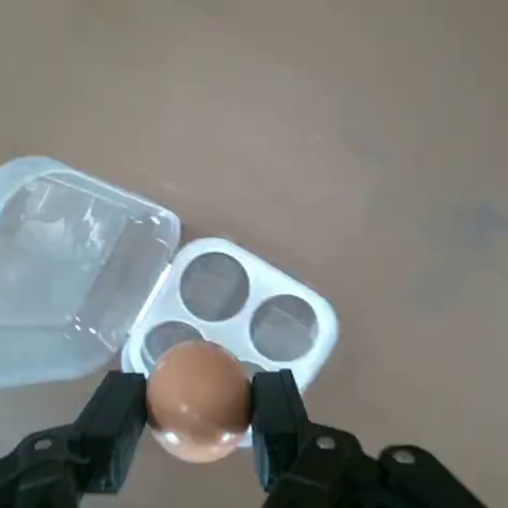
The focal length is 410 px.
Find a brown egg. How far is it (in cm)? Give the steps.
Location: (198, 383)
Edges: (198, 341), (198, 461)
Apparent size = 461 − 341 = 120 px
Actual size ≈ 3.8 cm
Distance = focal length × actual size ÷ apparent size = 410 × 3.8 ÷ 120 = 13.0 cm
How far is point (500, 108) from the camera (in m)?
0.248
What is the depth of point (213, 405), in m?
0.126
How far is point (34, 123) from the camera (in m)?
0.254
